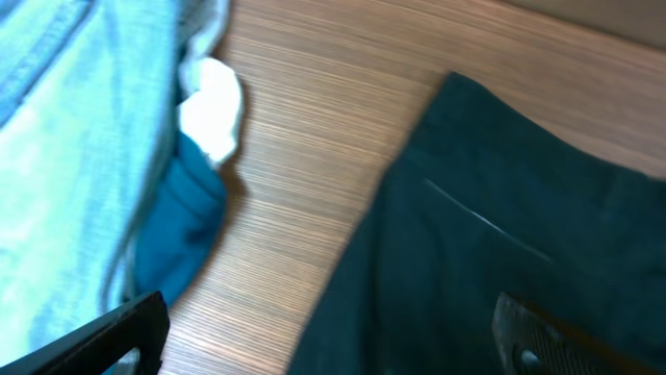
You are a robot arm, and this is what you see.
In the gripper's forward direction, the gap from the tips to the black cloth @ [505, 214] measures 0.181m.
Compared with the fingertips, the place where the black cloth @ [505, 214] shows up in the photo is higher.
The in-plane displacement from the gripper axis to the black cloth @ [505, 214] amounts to 0.149m to the right and 0.076m down.
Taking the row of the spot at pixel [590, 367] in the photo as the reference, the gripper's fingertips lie above it.
